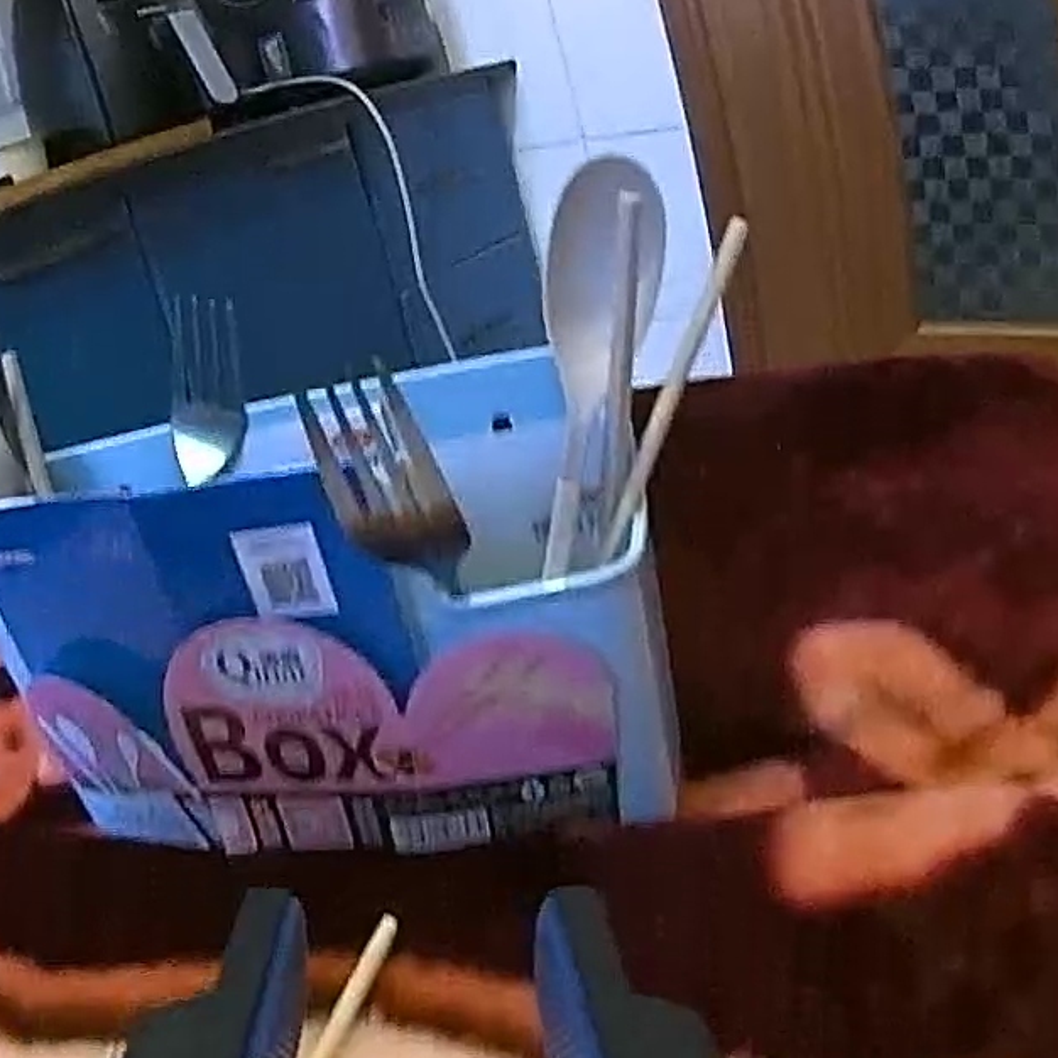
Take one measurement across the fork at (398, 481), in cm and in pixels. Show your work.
True size ≈ 2.3 cm
Opposite edges: (336, 513), (436, 463)
Apparent size = √((436 - 336)² + (513 - 463)²) = 112 px
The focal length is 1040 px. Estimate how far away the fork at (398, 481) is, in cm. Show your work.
Distance = focal length × true size / apparent size = 1040 × 2.3 / 112 = 21.4 cm
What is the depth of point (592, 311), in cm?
22.9
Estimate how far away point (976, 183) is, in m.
1.129
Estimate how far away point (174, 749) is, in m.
0.273
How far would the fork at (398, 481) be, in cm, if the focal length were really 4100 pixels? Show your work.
Distance = focal length × true size / apparent size = 4100 × 2.3 / 112 = 84.2 cm
